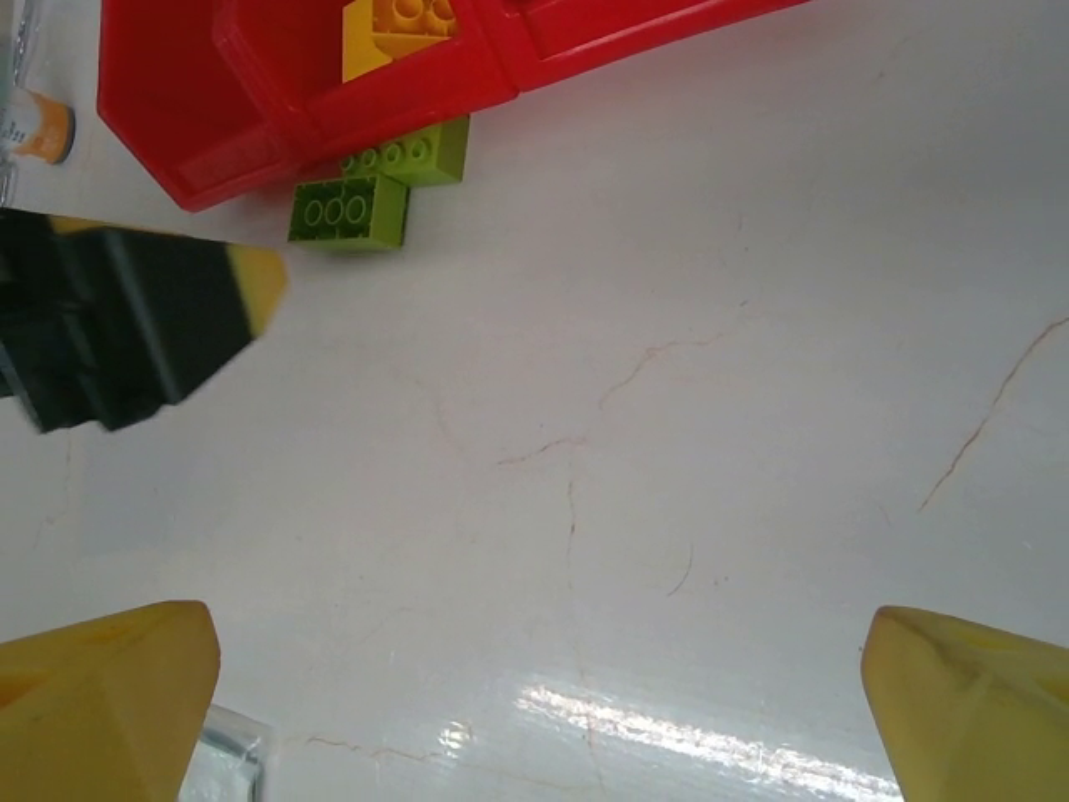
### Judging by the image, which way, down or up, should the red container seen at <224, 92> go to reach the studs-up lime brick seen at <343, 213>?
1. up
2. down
2

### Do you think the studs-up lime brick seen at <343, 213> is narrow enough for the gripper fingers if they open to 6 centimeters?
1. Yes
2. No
1

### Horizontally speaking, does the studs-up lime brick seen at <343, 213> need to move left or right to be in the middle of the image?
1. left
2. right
2

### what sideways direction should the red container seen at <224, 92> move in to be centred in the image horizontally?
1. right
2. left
1

